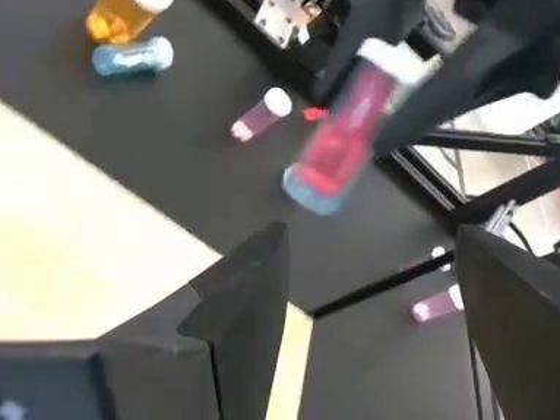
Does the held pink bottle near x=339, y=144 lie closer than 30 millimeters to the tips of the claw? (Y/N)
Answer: N.
